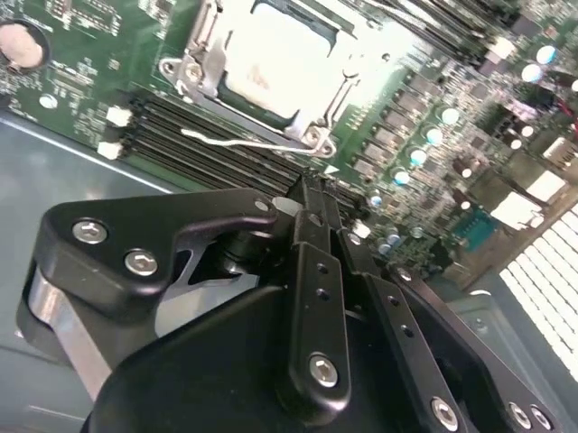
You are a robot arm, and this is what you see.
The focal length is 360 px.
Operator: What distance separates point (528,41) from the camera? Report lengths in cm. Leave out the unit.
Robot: 17.2
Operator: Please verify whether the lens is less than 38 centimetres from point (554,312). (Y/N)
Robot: Y
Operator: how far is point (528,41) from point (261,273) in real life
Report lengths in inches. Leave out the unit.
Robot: 6.8
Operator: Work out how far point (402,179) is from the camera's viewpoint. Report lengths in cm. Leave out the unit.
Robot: 20.4
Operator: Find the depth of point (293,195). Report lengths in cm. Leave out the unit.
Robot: 15.4
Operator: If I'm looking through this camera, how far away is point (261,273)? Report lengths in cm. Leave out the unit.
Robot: 11.2
